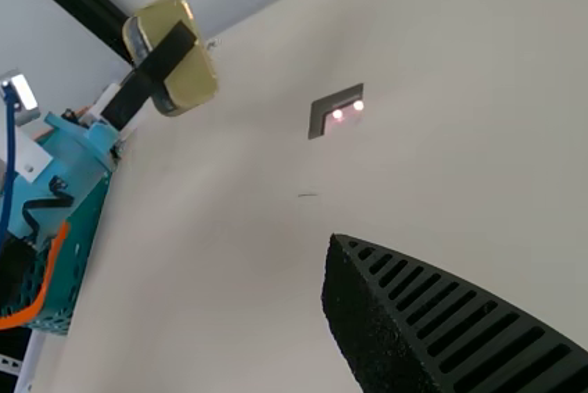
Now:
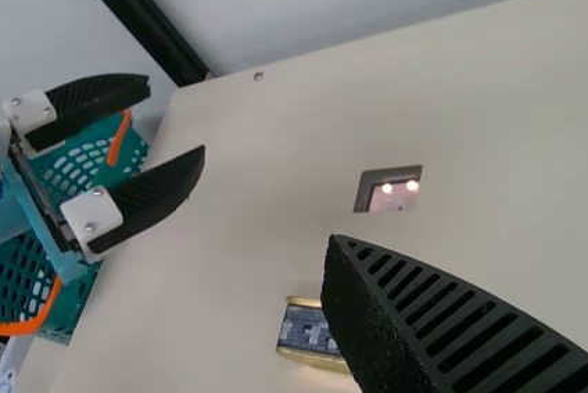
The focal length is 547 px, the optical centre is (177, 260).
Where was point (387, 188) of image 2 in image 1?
[337, 113]
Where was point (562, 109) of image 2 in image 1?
[477, 3]
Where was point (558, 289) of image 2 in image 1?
[494, 155]
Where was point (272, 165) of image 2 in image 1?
[232, 119]
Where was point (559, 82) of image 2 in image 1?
out of view
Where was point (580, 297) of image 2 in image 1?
[514, 157]
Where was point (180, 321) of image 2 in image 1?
[168, 275]
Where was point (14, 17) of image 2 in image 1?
out of view
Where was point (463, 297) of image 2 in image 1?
on the gripper
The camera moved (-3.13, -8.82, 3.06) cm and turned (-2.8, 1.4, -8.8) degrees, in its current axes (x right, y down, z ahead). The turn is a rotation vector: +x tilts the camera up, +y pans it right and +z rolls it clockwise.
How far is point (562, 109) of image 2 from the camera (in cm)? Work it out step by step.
Match in image 1: (477, 3)
Lens distortion: too large to triangulate
Estimated depth ≈ 46.8 cm
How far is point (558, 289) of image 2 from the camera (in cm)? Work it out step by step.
Match in image 1: (494, 155)
Lens distortion: small
Without the rotation = (494, 155) rotated by (2.8, -1.4, 8.8) degrees = (493, 177)
Parallax in y = 177 − 289 = -112 px
Pixels from centre = 177 − 260 = -83 px
Depth = (focal length × move down − pixels from centre × move ahead) / parallax = (547 × (-8.82) − (-83) × 3.06) / (-112) = (-4824.54 − (-253.98)) / (-112) = -4570.56 / (-112) = 40.8 cm
